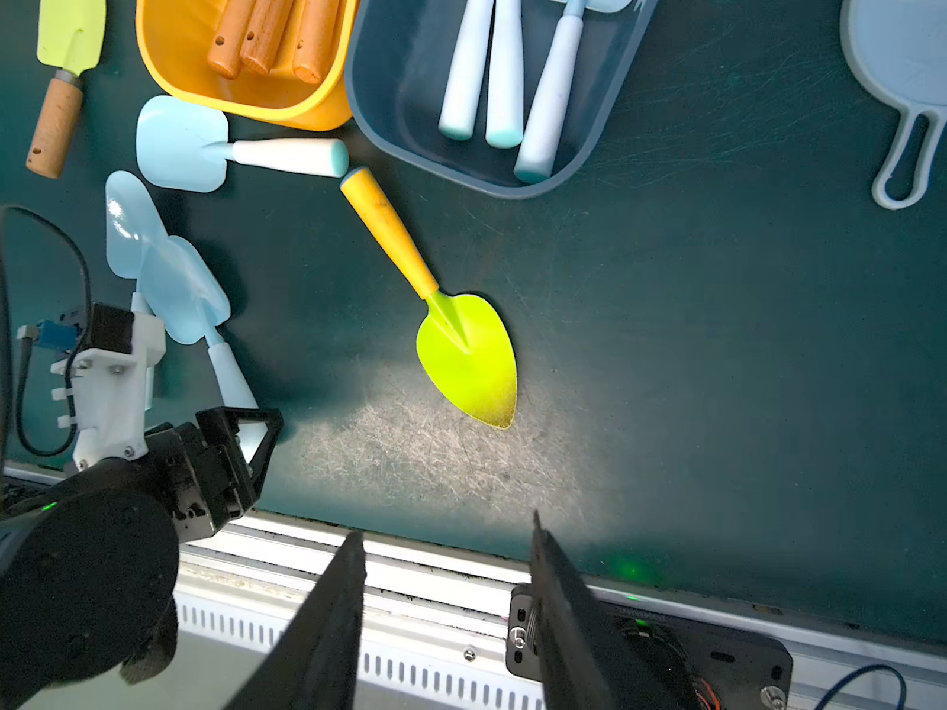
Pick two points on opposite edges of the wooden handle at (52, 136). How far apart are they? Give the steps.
Actual span: about 8.7 cm
Edge pixels: (41, 175), (70, 75)
Apparent span = sqrt((70 - 41)^2 + (175 - 75)^2) = 104 px
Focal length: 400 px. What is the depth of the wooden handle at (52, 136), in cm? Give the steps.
Depth = focal length * actual span / apparent span = 400 * 8.7 / 104 = 33.5 cm
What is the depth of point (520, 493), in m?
0.326
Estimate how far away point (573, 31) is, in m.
0.267
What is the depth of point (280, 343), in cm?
35.5
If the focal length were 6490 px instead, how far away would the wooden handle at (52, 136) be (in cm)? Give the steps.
Depth = focal length * actual span / apparent span = 6490 * 8.7 / 104 = 542.9 cm
